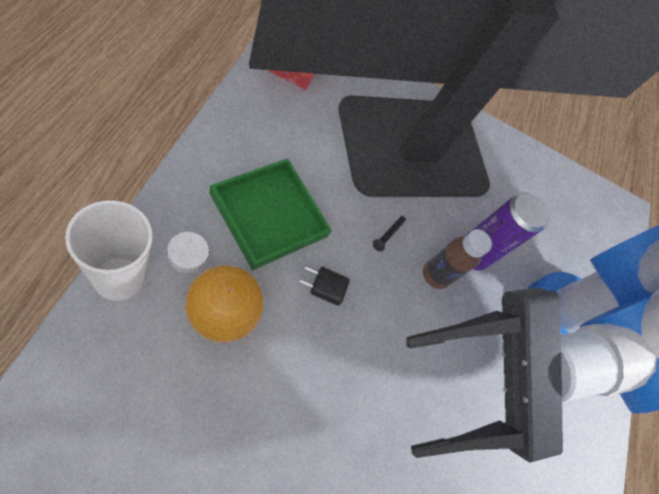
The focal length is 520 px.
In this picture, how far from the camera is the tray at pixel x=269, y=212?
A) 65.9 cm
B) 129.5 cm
A)
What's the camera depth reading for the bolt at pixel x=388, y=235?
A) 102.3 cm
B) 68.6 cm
B)
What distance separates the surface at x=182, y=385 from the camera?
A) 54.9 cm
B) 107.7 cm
A)
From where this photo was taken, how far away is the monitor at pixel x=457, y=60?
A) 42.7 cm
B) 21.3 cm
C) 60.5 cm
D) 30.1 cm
C)
